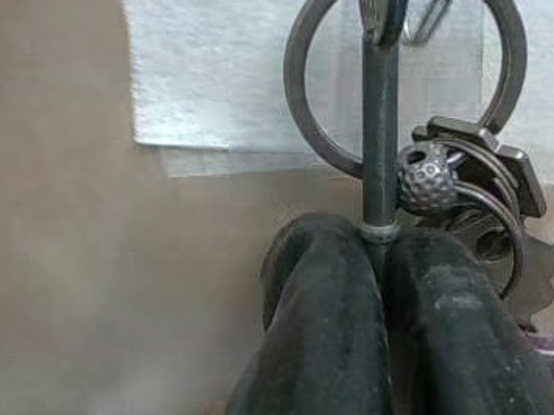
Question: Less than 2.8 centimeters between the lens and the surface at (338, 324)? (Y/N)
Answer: N

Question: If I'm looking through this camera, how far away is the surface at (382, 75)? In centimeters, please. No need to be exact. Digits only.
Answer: 10

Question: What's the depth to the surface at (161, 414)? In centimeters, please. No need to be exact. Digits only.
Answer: 13

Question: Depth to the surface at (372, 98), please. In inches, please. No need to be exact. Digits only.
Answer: 4

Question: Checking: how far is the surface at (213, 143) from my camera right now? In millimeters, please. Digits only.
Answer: 110

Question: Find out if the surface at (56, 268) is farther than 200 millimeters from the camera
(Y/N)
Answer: N

